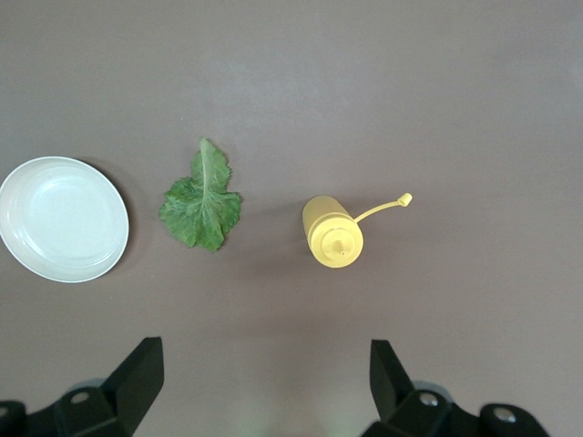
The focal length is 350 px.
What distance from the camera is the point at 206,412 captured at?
25.36 inches

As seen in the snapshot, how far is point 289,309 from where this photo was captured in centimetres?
60.4

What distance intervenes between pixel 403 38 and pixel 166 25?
0.346 metres

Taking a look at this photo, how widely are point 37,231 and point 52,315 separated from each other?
0.149 m

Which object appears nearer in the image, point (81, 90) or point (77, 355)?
point (81, 90)

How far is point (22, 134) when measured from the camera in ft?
1.743

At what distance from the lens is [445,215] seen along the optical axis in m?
0.575

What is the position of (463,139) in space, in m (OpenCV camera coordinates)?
(0.265, -0.126, 0.549)

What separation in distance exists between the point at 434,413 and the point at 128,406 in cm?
9.8

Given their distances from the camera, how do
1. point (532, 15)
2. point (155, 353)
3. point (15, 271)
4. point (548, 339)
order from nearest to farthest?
point (155, 353), point (532, 15), point (15, 271), point (548, 339)

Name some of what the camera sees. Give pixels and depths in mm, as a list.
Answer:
- yellow mustard bottle (334, 232): 401 mm
- lettuce leaf (202, 203): 540 mm
- cream plate (63, 219): 556 mm

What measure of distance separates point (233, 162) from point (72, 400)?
0.469 metres

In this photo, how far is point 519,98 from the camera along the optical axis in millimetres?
538

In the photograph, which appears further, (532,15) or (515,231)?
(515,231)

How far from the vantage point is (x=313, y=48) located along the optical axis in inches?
20.30

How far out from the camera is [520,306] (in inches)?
24.18

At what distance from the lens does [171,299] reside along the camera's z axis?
0.595 metres

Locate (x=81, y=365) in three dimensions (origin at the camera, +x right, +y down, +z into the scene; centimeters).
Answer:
(-37.5, 25.8, 61.8)
